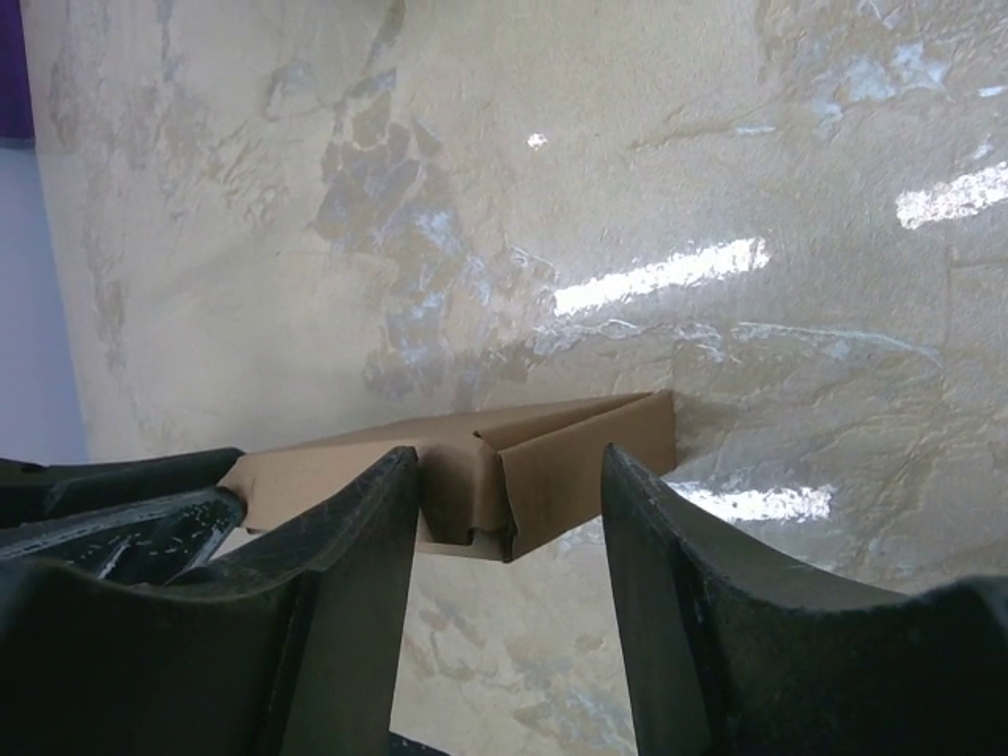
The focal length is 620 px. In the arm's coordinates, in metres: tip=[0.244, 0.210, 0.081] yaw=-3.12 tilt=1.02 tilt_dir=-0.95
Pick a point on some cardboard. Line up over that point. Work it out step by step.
Cardboard: pixel (509, 476)
Spot straight below the gripper: (510, 461)
Error right in the picture ≈ 0.006 m
Error up in the picture ≈ -0.001 m
Picture right, in the arm's axes = (cos(yaw), sin(yaw)) = (cos(-3.12), sin(-3.12)) = (-1.000, -0.022)
Picture up, in the arm's axes = (-sin(yaw), cos(yaw)) = (0.022, -1.000)
Move = error right * picture right + error up * picture up = 0.006 * (-1.000, -0.022) + (-0.001) * (0.022, -1.000) = (-0.006, 0.001) m
Goal = tip + move = (0.244, 0.210) + (-0.006, 0.001) = (0.238, 0.211) m
Length of the move = sqrt((-0.006)^2 + 0.001^2) = 0.006 m
Already lined up (within 0.02 m)? 0.006 < 0.02, so yes
